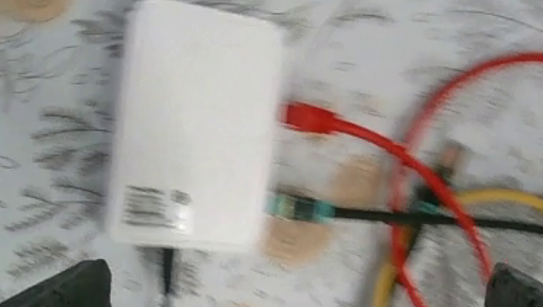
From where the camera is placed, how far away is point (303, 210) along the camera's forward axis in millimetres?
301

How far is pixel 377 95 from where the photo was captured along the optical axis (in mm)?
331

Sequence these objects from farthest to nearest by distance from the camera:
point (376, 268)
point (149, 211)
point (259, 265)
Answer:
point (376, 268)
point (259, 265)
point (149, 211)

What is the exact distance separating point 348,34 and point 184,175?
0.116m

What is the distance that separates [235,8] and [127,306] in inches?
5.83

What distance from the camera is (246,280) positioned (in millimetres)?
309

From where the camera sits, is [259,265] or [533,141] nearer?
[259,265]

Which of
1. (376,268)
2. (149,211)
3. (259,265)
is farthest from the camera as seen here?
(376,268)

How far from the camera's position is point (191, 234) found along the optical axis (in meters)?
0.274

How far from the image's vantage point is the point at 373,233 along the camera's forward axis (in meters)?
0.333

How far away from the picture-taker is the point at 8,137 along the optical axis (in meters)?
0.268

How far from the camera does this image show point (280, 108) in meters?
0.310

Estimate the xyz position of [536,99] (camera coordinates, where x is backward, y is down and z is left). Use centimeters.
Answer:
(-37.0, -3.2, -15.9)

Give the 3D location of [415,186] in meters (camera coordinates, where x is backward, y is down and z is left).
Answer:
(-0.341, 0.019, -0.080)

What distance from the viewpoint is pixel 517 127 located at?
36.6 centimetres

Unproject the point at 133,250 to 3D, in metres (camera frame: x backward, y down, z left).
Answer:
(-0.288, 0.045, 0.063)

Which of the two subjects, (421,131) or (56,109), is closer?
(56,109)

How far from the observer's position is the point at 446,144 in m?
0.348

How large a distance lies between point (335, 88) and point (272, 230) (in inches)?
3.12

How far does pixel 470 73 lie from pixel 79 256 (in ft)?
0.743

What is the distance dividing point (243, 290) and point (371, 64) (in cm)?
13.3

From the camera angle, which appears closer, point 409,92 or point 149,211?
point 149,211

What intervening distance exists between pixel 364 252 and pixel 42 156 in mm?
167
